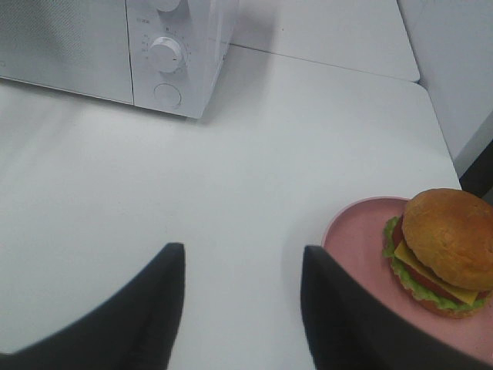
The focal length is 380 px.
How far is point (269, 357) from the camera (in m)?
0.339
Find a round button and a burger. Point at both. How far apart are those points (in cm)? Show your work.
Round button: pixel (166, 94), depth ≈ 49.7 cm
Burger: pixel (439, 244), depth ≈ 36.3 cm
Difference in the image plane ≈ 32.9 cm
Depth difference = 49.7 − 36.3 = 13.4 cm
Total distance = √(difference in the image plane² + depth difference²) = √(32.9² + 13.4²) = 35.5 cm
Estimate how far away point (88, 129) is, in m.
0.506
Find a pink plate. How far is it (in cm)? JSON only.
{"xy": [353, 239], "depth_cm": 42.6}
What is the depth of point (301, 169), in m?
0.493
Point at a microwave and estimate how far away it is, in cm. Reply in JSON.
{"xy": [151, 54], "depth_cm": 43.7}
